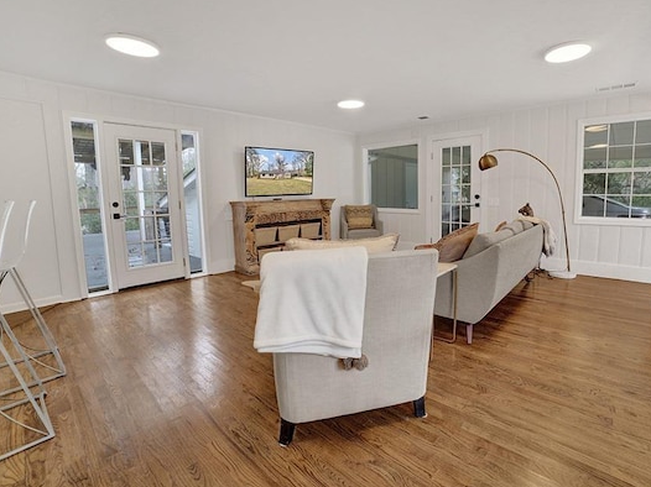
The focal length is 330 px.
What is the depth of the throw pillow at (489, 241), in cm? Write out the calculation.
Opposite edges: (462, 257), (512, 232)
Physical size ≈ 41.6 cm
Apparent size = √((512 − 462)² + (257 − 232)²) = 56 px
Distance from the camera = focal length × physical size / apparent size = 330 × 41.6 / 56 = 245.1 cm
